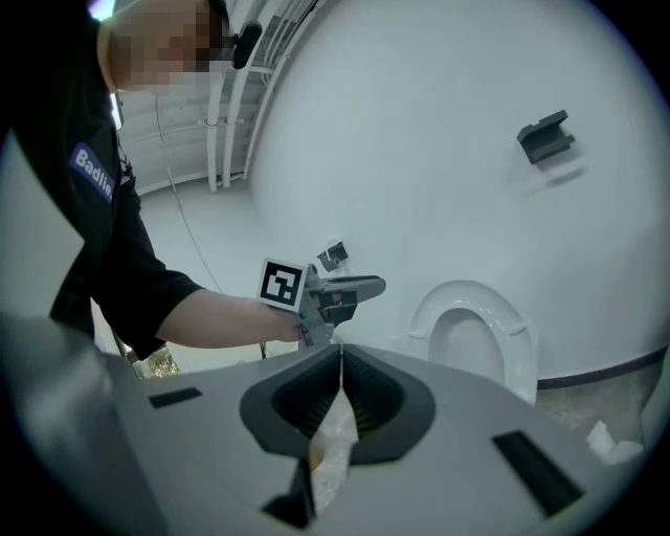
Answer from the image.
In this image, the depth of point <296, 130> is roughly 87.2 centimetres.
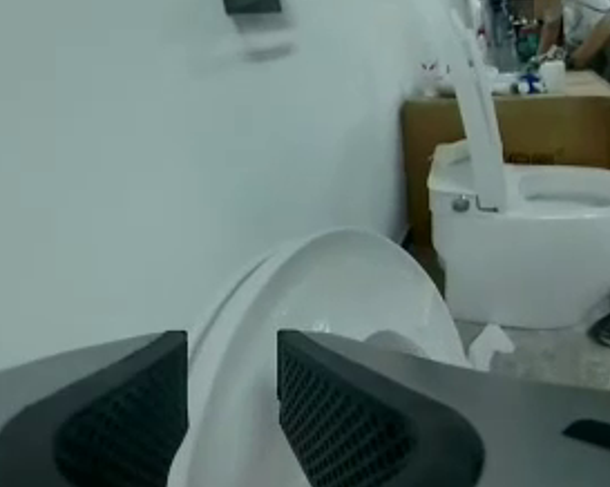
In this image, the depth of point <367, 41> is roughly 92.5 centimetres.
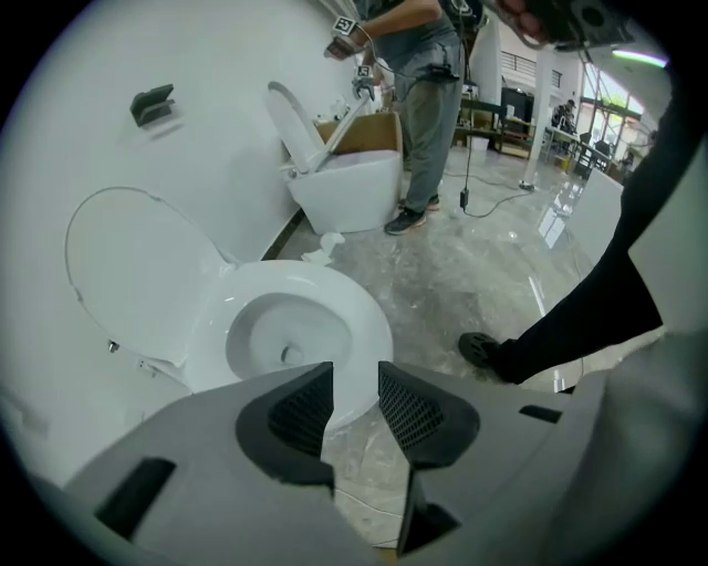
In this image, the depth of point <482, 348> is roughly 49.8 centimetres.
